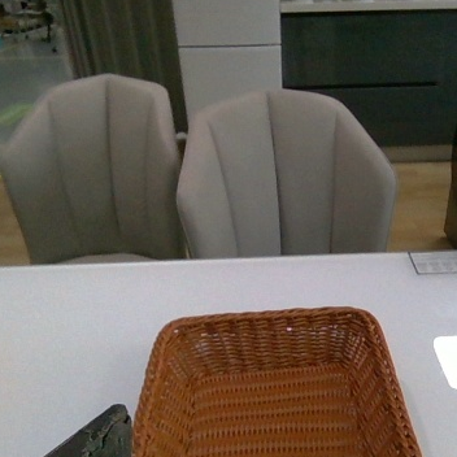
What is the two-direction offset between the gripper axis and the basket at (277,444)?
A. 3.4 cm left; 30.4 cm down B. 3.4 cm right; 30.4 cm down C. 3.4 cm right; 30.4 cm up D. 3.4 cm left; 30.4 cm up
A. 3.4 cm left; 30.4 cm down
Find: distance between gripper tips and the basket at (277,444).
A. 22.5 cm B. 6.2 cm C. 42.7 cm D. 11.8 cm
C. 42.7 cm
